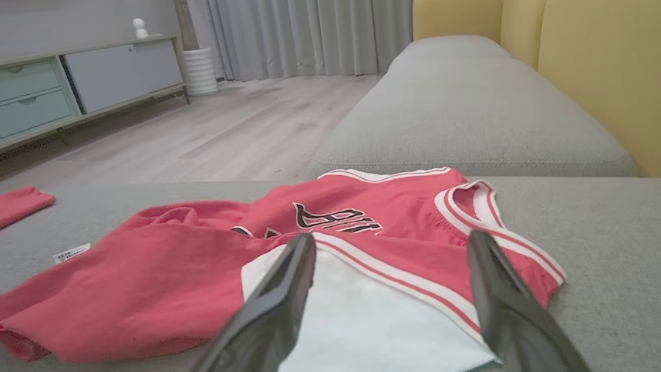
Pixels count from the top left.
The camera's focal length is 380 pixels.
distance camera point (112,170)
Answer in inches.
About 74.0 inches.
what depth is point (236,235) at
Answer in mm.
Looks like 290 millimeters.
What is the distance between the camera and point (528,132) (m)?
Roughly 0.610 meters from the viewpoint.
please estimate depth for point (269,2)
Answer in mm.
I'd say 3798 millimeters.
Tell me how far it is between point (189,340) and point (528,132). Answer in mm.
Looks like 591 millimeters.
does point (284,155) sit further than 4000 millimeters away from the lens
no
